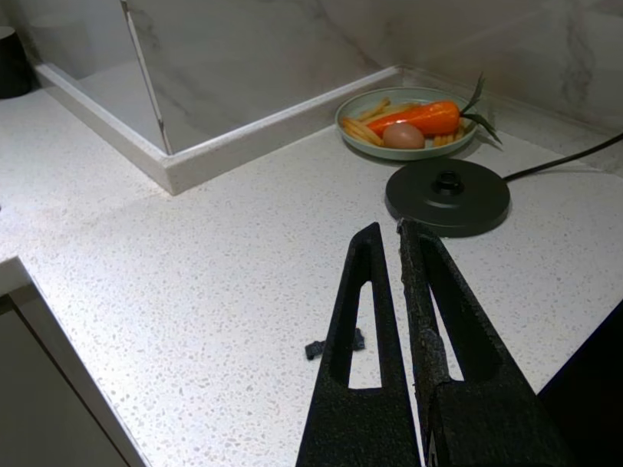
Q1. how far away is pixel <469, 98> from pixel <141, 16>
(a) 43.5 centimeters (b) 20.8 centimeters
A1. a

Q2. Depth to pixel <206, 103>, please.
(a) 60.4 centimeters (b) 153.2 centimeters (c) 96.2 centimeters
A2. a

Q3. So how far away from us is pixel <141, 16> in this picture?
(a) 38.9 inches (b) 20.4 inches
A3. b

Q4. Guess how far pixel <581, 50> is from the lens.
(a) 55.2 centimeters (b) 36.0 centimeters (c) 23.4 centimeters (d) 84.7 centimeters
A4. a

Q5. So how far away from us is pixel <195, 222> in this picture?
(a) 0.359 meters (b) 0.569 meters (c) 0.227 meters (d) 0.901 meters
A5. b

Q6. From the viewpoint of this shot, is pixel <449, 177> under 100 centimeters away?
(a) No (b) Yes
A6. b

